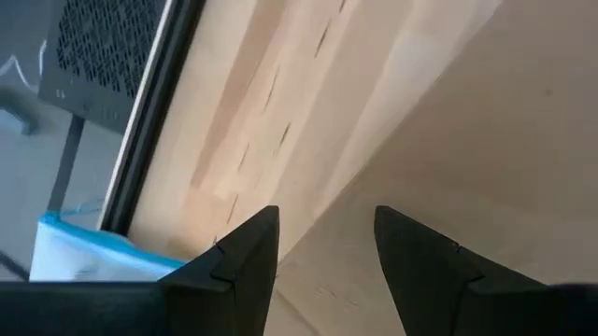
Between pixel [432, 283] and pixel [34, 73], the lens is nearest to pixel [432, 283].
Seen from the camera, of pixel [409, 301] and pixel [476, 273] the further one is pixel [409, 301].
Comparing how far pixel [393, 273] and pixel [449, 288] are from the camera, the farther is pixel [393, 273].
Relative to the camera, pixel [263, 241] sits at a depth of 8 centimeters.
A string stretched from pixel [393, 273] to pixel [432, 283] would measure 2 centimeters.
